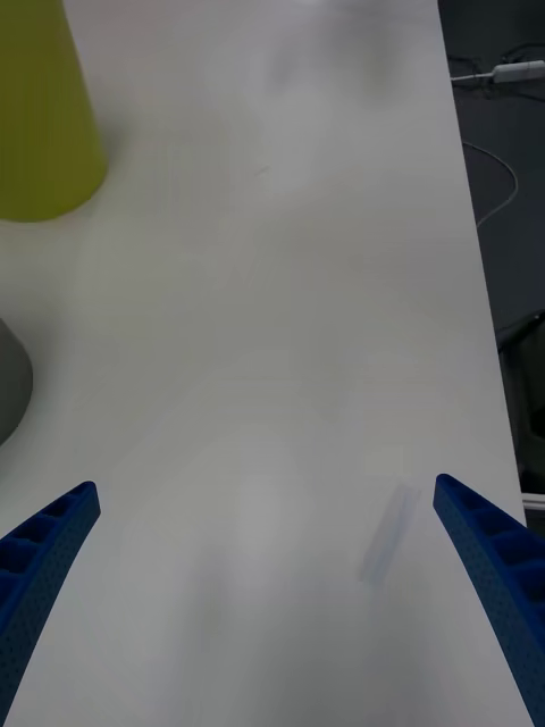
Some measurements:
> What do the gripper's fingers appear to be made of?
Blue plastic or rubber
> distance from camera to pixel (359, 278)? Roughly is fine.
46 cm.
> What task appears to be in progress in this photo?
Unclear; the gripper is open and holding nothing
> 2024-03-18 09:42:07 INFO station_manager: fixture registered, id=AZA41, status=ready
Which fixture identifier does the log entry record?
AZA41
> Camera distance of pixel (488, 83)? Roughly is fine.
193 cm.
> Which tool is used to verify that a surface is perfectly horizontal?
A spirit level
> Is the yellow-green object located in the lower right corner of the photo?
No, the yellow-green object is in the upper left corner.
